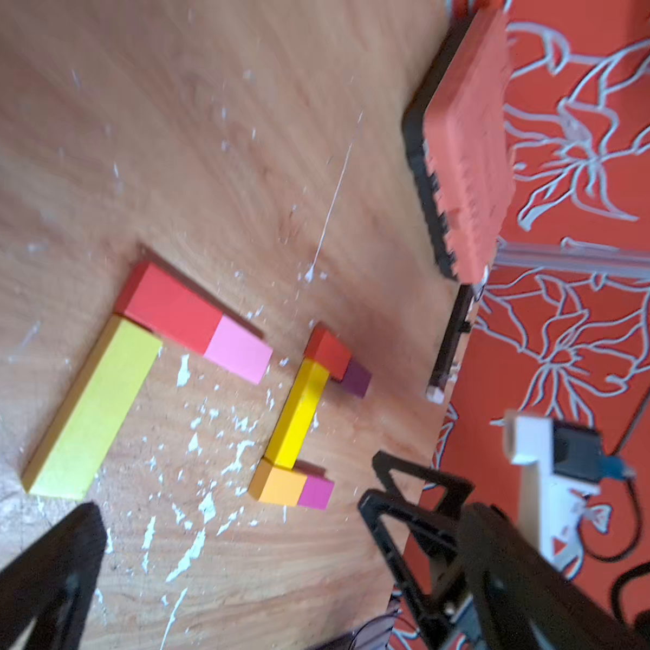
how far sideways is the long yellow block at (95,409) from the tool tip
[A] left: 9.6 centimeters [B] right: 9.6 centimeters
A
how far left right up down to get on the red block at (156,301)
[A] right: 6.9 centimeters, up: 0.2 centimeters [B] left: 6.9 centimeters, up: 0.2 centimeters
B
teleop check: sideways distance from claw to the magenta block at (239,350)?
[A] right: 2.8 centimeters [B] left: 2.8 centimeters
B
How much more forward travel do the fingers need to be level with the magenta block at (239,350)?
[A] 7.1 centimeters [B] 3.2 centimeters [C] 15.7 centimeters
C
